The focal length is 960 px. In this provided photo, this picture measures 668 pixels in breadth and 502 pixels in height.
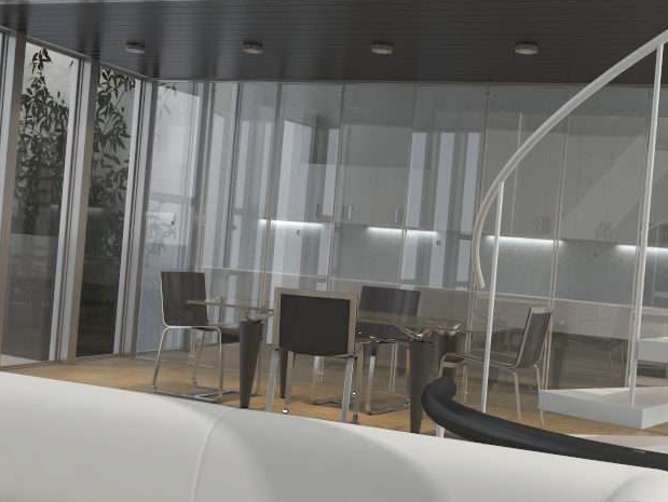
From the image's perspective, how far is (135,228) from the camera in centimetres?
938

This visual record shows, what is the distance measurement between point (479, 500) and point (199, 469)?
777 mm

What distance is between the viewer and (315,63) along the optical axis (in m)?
7.82

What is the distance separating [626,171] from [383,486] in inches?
225

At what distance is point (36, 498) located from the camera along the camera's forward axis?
9.16 feet

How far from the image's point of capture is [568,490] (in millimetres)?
2232

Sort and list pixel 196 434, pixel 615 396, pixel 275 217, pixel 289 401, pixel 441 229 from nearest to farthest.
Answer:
pixel 196 434
pixel 615 396
pixel 289 401
pixel 441 229
pixel 275 217

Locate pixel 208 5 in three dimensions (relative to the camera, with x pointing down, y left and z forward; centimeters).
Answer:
(-158, 80, 626)

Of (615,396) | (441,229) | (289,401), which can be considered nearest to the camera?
(615,396)

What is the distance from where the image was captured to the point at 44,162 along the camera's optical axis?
8.26 metres

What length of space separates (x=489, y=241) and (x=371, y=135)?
143 cm

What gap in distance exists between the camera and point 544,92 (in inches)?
308

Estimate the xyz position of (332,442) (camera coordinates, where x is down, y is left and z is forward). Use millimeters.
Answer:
(500, 2, 2506)

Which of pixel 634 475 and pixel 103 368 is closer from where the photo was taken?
pixel 634 475

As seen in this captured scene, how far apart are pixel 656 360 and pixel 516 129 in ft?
17.7

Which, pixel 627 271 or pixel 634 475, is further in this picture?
pixel 627 271

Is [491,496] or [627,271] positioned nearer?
[491,496]

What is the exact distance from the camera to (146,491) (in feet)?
8.67

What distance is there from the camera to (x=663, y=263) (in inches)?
290

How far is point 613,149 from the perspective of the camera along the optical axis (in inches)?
298

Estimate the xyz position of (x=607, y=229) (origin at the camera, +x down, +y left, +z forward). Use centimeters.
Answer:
(-17, -219, 757)

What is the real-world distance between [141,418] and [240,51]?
5318mm

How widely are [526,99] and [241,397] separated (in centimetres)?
337
